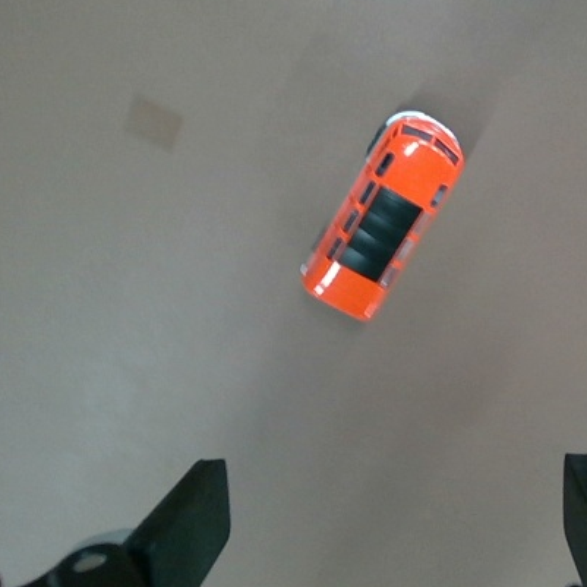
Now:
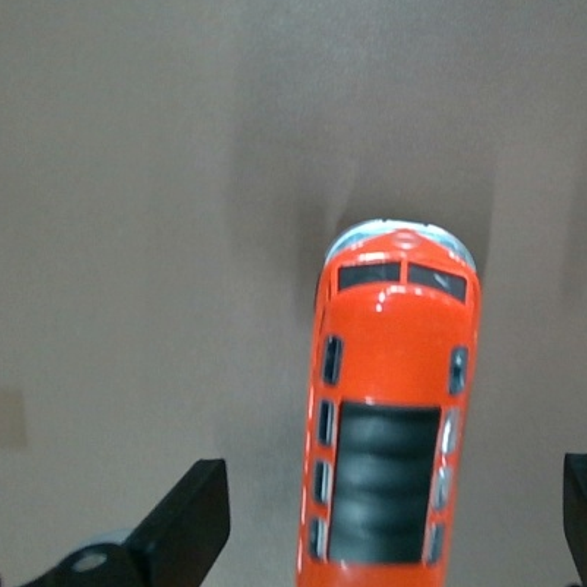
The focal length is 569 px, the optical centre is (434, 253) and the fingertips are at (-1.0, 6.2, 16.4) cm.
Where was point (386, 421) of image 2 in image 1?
[397, 203]
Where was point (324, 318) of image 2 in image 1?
[387, 144]
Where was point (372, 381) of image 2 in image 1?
[399, 182]
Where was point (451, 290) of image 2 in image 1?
[451, 158]
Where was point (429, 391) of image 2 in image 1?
[421, 199]
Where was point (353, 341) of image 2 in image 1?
[398, 159]
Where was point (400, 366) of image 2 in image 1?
[414, 181]
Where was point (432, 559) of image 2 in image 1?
[385, 285]
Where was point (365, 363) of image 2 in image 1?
[399, 172]
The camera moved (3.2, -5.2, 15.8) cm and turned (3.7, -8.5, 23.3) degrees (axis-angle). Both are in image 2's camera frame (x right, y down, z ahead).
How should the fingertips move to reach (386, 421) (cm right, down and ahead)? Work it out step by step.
In image 1: (397, 203)
Lens distortion: small
Corrected for the turn = (397, 203) rotated by (-3.7, 8.5, -23.3) degrees = (470, 241)
Shift in y = 241 − 421 = -180 px
Pixels from centre = 241 − 253 = -12 px
Depth = (focal length × move down − pixels from centre × move ahead) ÷ shift = (569 × (-5.2) − (-12) × 15.8) ÷ (-180) = (-2958.8 − (-189.6)) ÷ (-180) = -2769.2 ÷ (-180) = 15.4 cm
Right of the camera = (x − centre x) × depth ÷ focal length = (386 − 434) × 15.4 ÷ 569 = -1.3 cm
Down from the camera = (y − centre y) × depth ÷ focal length = (421 − 253) × 15.4 ÷ 569 = 4.5 cm
From the fingertips = (right, down, depth) − fingertips = (-1.3, 4.5, 15.4) − (-1.0, 6.2, 16.4) = (-0.3, -1.7, -1.0) cm
Would the fingertips close on that exact spot? maybe
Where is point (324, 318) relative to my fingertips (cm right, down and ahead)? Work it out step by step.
In image 1: (387, 144)
Lens distortion: small
Corrected for the turn = (387, 144) rotated by (-3.7, 8.5, -23.3) degrees = (438, 191)
Shift in y = 191 − 318 = -127 px
Pixels from centre = 191 − 253 = -62 px
Depth = (focal length × move down − pixels from centre × move ahead) ÷ shift = (569 × (-5.2) − (-62) × 15.8) ÷ (-127) = (-2958.8 − (-979.6)) ÷ (-127) = -1979.2 ÷ (-127) = 15.6 cm
Right of the camera = (x − centre x) × depth ÷ focal length = (324 − 434) × 15.6 ÷ 569 = -3.0 cm
Down from the camera = (y − centre y) × depth ÷ focal length = (318 − 253) × 15.6 ÷ 569 = 1.8 cm
From the fingertips = (right, down, depth) − fingertips = (-3.0, 1.8, 15.6) − (-1.0, 6.2, 16.4) = (-2.0, -4.4, -0.8) cm
Would the fingertips close on that exact spot? no
